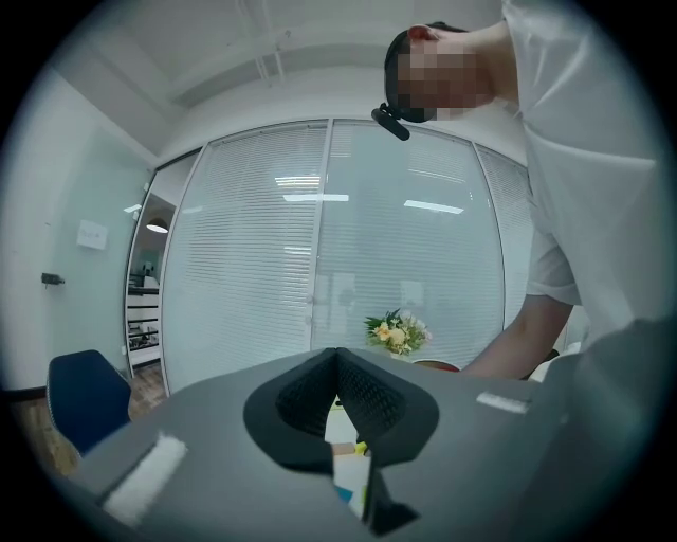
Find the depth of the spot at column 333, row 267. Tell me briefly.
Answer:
Estimated at 28.8 inches.
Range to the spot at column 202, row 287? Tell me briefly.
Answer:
That's 29.2 inches.
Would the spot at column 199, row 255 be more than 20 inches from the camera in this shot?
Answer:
yes
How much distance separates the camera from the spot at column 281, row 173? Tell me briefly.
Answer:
32.6 inches, roughly.
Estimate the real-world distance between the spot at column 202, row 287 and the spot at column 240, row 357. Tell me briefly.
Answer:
Straight line: 17.6 inches.
